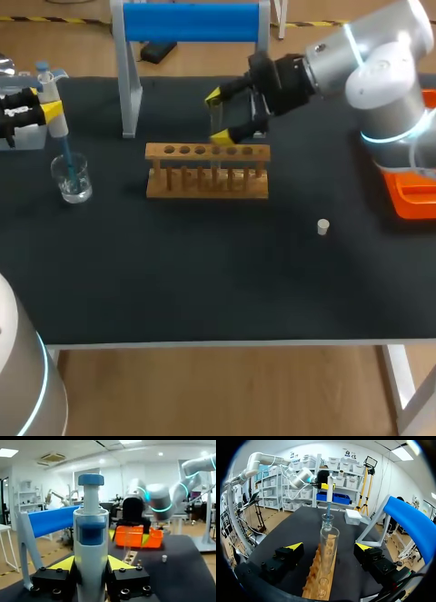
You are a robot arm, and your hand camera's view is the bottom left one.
**Is the gap between the camera and the pipette at (91, 539) smaller than 5.5 cm?
(A) Yes (B) No**
(B)

**So how far away from us is the spot at pixel (55, 500) in this picture?
(A) 353 cm (B) 534 cm**
(B)

**Given the spot at pixel (39, 501) and the spot at pixel (13, 501), return the one closer to the camera.
(A) the spot at pixel (39, 501) (B) the spot at pixel (13, 501)**
(B)

**What depth does the camera see the spot at pixel (40, 453) at?
(A) 529 cm (B) 318 cm (C) 879 cm**
(B)

**1000 cm: is the spot at pixel (130, 460) farther than that from the camera?
(A) Yes (B) No**
(B)

**What depth would a depth sensor at the camera report for the spot at pixel (191, 497)?
(A) 435 cm (B) 869 cm (C) 615 cm**
(A)

